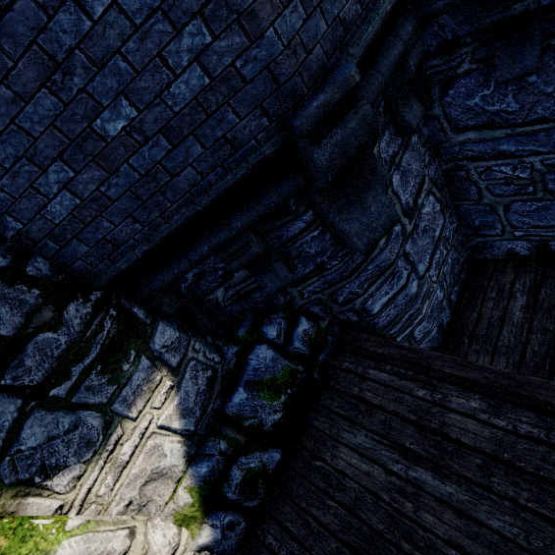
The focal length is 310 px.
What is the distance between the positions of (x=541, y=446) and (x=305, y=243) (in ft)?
7.93

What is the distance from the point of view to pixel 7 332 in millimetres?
2023

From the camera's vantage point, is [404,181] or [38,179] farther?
[404,181]

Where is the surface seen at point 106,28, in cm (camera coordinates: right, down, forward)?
(-80, -117, 151)

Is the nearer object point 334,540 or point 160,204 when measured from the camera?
point 160,204

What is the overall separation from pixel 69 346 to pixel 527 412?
136 inches

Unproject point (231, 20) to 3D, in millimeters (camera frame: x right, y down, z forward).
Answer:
(-223, -1252, 1555)

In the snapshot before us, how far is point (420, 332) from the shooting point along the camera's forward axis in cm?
462

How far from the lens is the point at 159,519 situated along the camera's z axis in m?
2.80

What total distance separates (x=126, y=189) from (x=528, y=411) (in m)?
3.32

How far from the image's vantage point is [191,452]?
3.00 m

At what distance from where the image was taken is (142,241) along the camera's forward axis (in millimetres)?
2264

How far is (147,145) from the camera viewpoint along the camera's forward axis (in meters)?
1.87

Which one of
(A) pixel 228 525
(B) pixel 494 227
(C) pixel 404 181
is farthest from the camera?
(B) pixel 494 227

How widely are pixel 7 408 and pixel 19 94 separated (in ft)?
6.16

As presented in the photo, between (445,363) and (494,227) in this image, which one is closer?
(445,363)

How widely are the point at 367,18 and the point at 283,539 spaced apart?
4241 millimetres

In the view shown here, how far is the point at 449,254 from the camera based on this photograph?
4896mm

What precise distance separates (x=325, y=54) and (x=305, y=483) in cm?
354

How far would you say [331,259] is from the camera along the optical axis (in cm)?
328

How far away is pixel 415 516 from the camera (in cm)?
242

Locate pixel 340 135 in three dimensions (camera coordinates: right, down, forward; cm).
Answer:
(39, -87, 192)

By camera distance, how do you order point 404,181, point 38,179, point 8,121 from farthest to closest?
point 404,181 → point 38,179 → point 8,121
